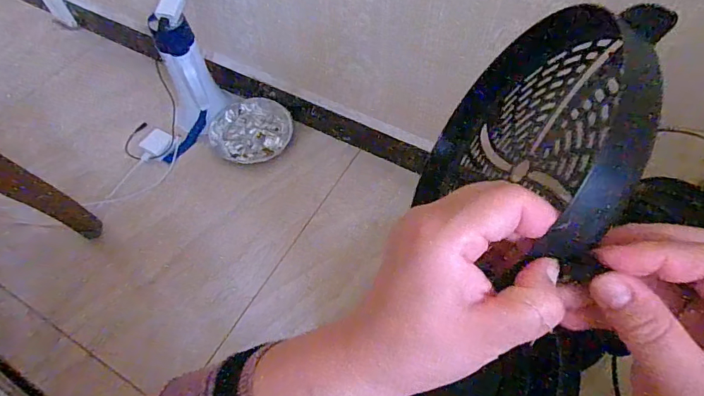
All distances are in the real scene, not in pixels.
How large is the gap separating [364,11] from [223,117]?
413 millimetres

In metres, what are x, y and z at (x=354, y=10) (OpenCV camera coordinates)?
(0.004, -0.293, 0.662)

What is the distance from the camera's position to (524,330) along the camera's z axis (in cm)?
18.8

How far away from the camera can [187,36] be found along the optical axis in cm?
80.5

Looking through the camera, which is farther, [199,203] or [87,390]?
[199,203]

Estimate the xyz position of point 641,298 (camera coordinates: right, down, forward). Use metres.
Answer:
(0.124, 0.043, 0.183)

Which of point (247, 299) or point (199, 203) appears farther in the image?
point (199, 203)

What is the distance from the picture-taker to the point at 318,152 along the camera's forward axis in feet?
2.93

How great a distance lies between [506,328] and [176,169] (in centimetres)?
81.7

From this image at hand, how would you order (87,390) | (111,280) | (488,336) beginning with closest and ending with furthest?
1. (488,336)
2. (87,390)
3. (111,280)

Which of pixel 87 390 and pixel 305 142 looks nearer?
pixel 87 390

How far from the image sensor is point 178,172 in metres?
0.87

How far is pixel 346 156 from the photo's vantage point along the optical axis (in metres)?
0.88

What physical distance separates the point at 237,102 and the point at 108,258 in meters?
0.41

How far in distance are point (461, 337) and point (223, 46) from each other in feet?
2.70

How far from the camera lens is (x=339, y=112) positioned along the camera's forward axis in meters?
0.82

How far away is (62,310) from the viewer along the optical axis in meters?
0.74

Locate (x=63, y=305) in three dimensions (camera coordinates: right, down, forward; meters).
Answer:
(-0.509, 0.189, 0.748)

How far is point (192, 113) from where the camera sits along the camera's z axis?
88.1 centimetres

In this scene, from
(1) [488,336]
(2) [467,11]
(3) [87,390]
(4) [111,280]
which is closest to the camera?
(1) [488,336]

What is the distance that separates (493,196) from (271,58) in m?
0.76

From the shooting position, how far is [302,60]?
824 millimetres

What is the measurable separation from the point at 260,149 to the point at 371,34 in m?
0.35
